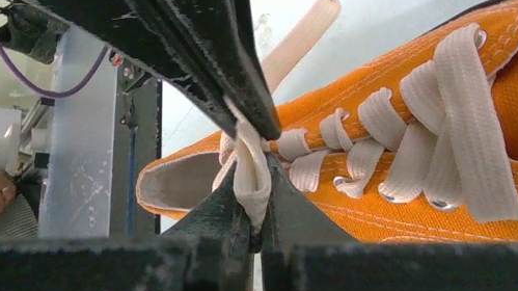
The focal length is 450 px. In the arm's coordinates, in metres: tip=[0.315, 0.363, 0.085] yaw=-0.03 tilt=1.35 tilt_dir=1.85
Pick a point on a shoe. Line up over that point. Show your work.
Shoe: at (506, 135)
Spot straight below the gripper: (401, 177)
Gap right in the picture ≈ 0.067 m
Gap up in the picture ≈ -0.001 m
Picture right, in the arm's axes = (cos(yaw), sin(yaw)) = (cos(-0.03), sin(-0.03)) = (1.000, -0.030)
Picture up, in the arm's axes = (-sin(yaw), cos(yaw)) = (0.030, 1.000)
Move = gap right × picture right + gap up × picture up = 0.067 × (1.000, -0.030) + (-0.001) × (0.030, 1.000) = (0.067, -0.003) m
Target = tip + move = (0.315, 0.363) + (0.067, -0.003) = (0.382, 0.360) m
Length of the move = √(0.067² + (-0.003)²) = 0.067 m
Lined up to begin with (within 0.02 m)? 0.067 ≥ 0.02, so no
